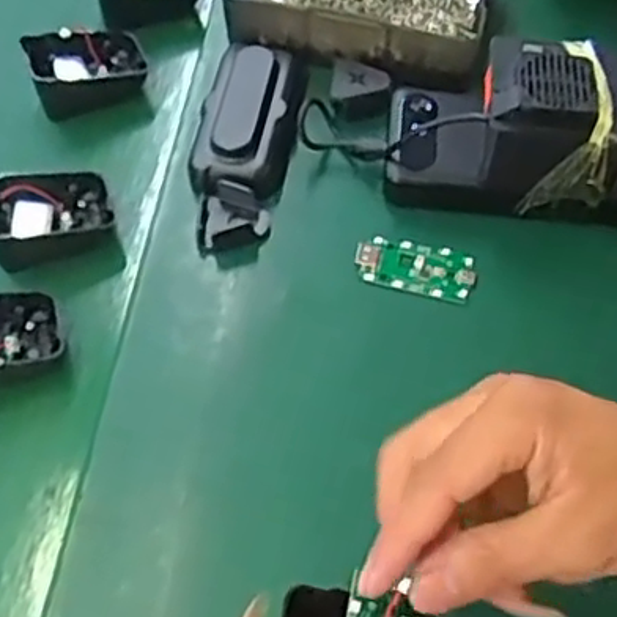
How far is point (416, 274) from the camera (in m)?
0.489
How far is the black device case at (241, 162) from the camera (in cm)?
52.0
